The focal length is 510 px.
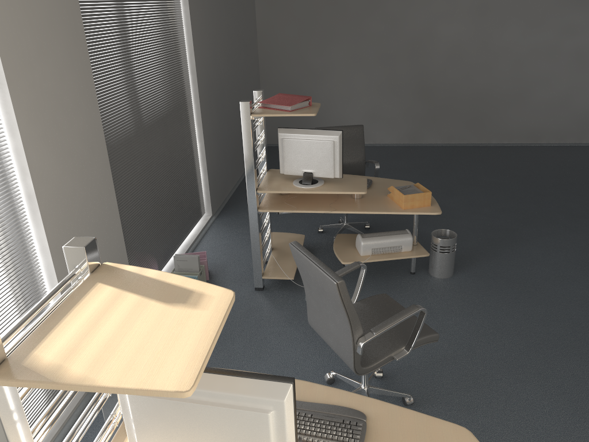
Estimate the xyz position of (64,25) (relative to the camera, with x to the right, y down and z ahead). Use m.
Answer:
(-1.29, -1.10, 2.86)

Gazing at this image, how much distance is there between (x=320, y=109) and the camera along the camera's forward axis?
321 inches

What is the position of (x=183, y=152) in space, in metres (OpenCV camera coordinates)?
(-1.08, -0.66, 4.95)

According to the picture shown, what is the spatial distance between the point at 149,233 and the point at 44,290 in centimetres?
140

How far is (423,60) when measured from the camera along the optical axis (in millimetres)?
7656

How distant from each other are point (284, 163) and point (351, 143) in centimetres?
128

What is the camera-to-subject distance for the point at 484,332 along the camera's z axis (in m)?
3.63

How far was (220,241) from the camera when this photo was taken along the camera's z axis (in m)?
5.18

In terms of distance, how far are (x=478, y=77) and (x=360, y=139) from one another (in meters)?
3.57

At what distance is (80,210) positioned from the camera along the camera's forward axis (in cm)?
306

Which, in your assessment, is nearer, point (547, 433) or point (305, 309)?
point (547, 433)

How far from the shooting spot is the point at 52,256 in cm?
279

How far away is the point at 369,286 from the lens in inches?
168

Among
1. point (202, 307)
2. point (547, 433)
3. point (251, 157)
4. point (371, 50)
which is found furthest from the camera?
point (371, 50)

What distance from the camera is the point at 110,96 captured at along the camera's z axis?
139 inches

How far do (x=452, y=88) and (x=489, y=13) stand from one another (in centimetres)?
113

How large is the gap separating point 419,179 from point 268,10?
136 inches

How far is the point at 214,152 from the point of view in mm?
5726

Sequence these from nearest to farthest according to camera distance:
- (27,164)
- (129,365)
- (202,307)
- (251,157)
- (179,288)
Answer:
(129,365) < (202,307) < (179,288) < (27,164) < (251,157)

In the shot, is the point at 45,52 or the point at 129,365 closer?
the point at 129,365

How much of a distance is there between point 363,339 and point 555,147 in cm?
666

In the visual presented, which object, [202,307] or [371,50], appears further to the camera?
[371,50]

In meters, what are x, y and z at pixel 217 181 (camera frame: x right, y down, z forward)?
(-0.89, -0.45, 5.86)
